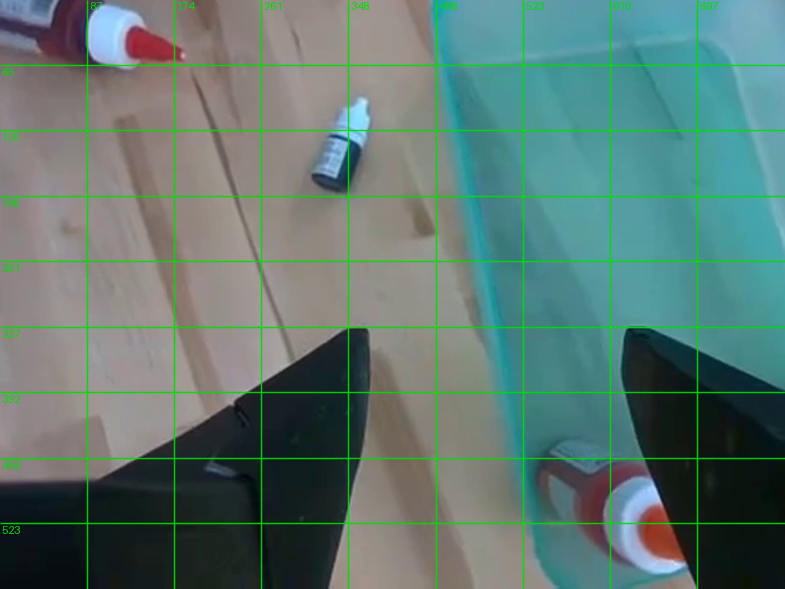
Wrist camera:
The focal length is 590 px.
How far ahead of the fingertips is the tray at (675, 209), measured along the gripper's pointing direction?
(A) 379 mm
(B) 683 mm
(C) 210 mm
(C) 210 mm
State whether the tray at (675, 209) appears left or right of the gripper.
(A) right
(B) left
(A) right
